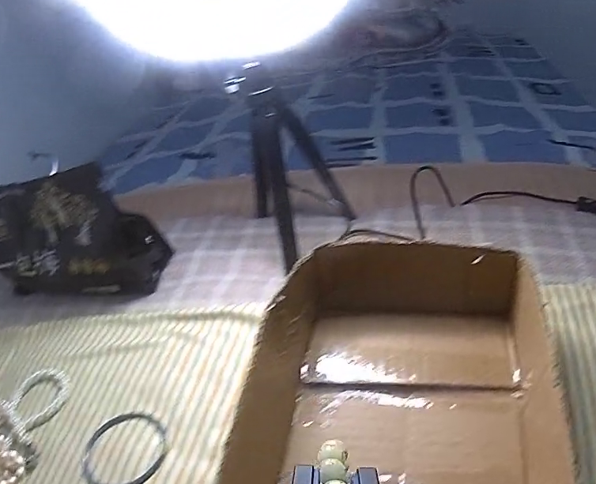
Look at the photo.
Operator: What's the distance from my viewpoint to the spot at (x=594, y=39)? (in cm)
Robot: 136.2
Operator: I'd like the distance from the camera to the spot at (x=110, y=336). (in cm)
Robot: 43.2
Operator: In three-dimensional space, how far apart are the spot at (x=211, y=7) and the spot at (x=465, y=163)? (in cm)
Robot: 36.9
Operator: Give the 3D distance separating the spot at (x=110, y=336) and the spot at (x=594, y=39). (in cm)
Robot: 171.5
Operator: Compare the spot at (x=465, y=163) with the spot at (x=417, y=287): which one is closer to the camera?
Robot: spot at (x=417, y=287)
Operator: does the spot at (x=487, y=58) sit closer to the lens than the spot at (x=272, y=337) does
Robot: no
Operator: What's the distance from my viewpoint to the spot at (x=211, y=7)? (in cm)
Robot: 38.0
